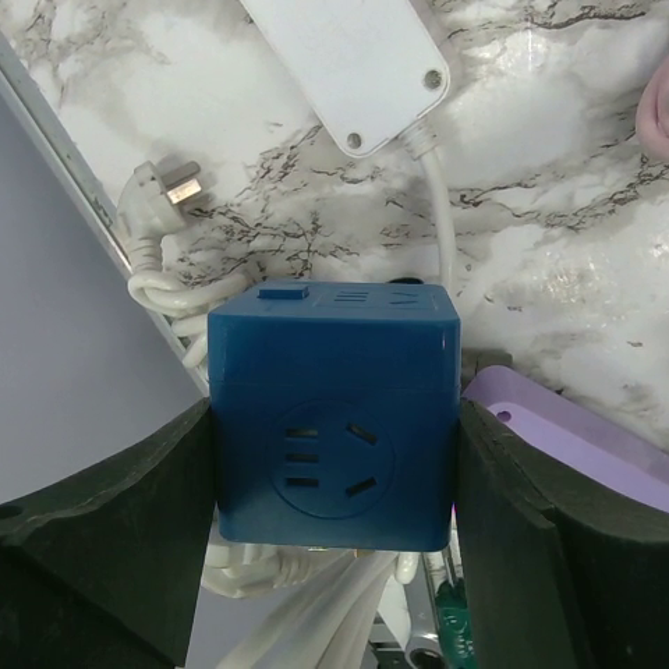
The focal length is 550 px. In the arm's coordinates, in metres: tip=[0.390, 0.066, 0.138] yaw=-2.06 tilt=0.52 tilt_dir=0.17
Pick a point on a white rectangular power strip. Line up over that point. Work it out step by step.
White rectangular power strip: at (367, 63)
Going straight down, the gripper lands at: (342, 409)
Error right in the picture ≈ -0.023 m, ignoring height (the point only appears right of the landing spot because of the viewpoint)
Error up in the picture ≈ 0.085 m
Picture right, in the arm's axes = (cos(yaw), sin(yaw)) = (cos(-2.06), sin(-2.06)) = (-0.470, -0.883)
Picture up, in the arm's axes = (-sin(yaw), cos(yaw)) = (0.883, -0.470)
Move = error right × picture right + error up × picture up = -0.023 × (-0.470, -0.883) + 0.085 × (0.883, -0.470) = (0.086, -0.020) m
Goal = tip + move = (0.390, 0.066) + (0.086, -0.020) = (0.476, 0.046) m
Distance to move = √(0.086² + (-0.020)²) = 0.088 m
Already lined up (within 0.02 m)? 0.088 ≥ 0.02, so no
